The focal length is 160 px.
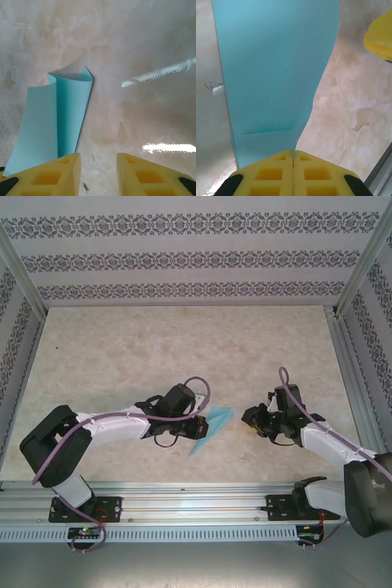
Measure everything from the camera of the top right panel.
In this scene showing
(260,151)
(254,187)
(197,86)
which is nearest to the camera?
(254,187)

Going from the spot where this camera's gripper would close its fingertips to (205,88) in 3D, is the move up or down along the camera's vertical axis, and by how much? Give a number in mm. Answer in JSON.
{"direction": "up", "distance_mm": 42}

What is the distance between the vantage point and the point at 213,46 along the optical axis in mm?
116

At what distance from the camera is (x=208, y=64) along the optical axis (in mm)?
114

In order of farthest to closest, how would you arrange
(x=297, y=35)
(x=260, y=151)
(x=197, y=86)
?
(x=297, y=35)
(x=260, y=151)
(x=197, y=86)

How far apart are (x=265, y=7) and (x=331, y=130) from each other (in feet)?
0.46

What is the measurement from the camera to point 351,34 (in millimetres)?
199

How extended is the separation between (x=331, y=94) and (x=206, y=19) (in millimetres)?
135

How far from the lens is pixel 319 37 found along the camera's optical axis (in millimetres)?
171

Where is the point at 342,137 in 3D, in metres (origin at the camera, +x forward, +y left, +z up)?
(0.189, -0.058, -0.047)

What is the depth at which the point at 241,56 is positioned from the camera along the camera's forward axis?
0.12 metres

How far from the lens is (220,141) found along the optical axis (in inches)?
4.63

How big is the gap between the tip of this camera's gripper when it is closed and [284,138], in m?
0.05

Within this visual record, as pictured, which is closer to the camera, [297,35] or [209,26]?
[209,26]

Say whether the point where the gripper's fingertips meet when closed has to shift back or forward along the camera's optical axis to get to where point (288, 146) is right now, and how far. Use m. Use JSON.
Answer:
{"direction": "forward", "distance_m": 0.055}

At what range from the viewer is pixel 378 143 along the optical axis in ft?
0.76

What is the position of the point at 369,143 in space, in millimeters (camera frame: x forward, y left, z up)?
(219, -104, -63)

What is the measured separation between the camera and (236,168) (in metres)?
0.12

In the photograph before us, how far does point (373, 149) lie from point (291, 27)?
0.19 metres

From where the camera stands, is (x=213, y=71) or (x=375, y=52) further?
(x=375, y=52)

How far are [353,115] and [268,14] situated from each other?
0.484 ft

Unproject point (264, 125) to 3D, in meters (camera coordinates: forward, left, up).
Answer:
(0.135, 0.025, -0.023)

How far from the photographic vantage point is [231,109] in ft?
0.40

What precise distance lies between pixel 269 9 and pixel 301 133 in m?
0.12

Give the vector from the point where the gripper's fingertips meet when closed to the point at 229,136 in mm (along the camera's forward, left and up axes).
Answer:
(28, 49, 6)

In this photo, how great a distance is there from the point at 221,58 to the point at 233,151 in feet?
0.23

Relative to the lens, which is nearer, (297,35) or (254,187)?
(254,187)
